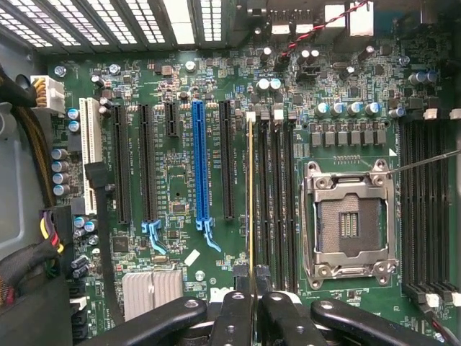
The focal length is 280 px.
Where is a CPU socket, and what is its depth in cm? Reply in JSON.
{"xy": [348, 208], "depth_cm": 22.7}
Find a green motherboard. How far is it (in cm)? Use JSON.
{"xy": [157, 81], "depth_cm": 22.2}
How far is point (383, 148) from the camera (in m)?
0.229
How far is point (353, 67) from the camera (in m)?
0.226
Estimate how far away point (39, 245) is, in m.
0.166
